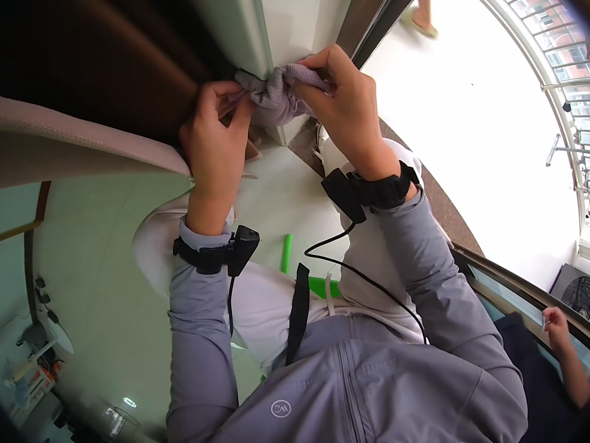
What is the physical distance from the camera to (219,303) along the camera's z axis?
279 millimetres

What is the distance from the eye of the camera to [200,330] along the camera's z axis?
0.814ft

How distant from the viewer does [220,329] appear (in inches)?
11.08

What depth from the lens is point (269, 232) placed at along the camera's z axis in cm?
74.6

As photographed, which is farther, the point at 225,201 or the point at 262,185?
the point at 262,185

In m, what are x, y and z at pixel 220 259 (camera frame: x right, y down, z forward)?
(-0.090, 0.046, 0.261)

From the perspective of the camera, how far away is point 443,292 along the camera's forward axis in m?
0.22

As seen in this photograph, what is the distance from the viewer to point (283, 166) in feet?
2.30

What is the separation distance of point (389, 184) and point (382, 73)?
72.6cm

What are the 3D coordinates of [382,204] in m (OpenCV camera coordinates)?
(0.094, -0.018, 0.229)

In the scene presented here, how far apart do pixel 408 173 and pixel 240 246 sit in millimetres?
217

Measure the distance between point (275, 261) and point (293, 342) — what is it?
427mm

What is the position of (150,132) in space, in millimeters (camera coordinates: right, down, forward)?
(-138, -85, 172)

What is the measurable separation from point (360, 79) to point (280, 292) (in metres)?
0.35

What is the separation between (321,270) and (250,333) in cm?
46.7

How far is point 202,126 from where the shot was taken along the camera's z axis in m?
0.17

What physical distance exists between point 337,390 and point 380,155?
240mm

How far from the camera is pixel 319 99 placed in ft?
0.59

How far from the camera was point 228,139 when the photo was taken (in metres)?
0.20
